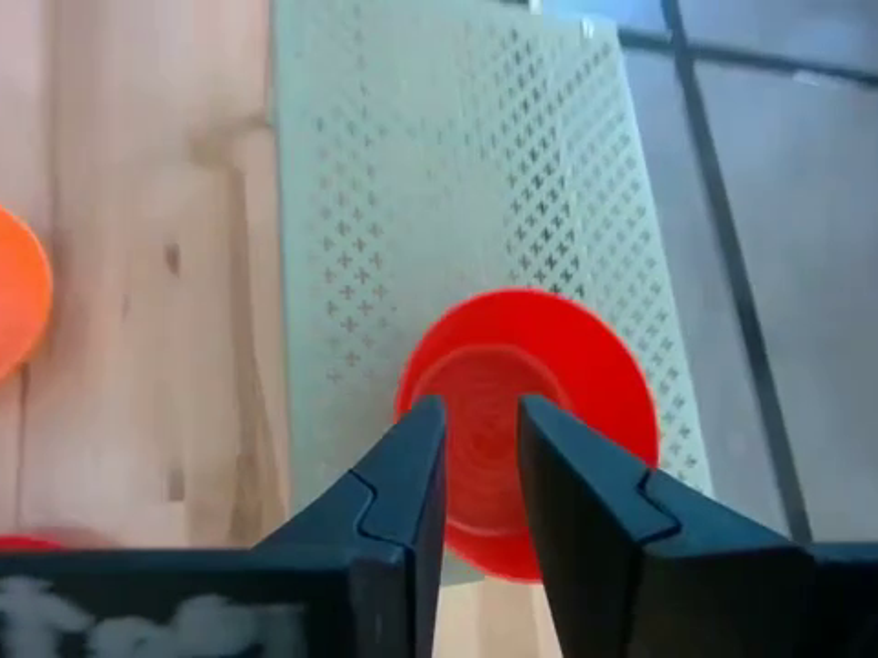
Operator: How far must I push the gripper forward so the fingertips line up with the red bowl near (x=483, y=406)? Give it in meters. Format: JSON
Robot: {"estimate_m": 0.157}
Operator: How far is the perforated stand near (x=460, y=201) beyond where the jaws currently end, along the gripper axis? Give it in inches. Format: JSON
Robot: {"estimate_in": 8.8}
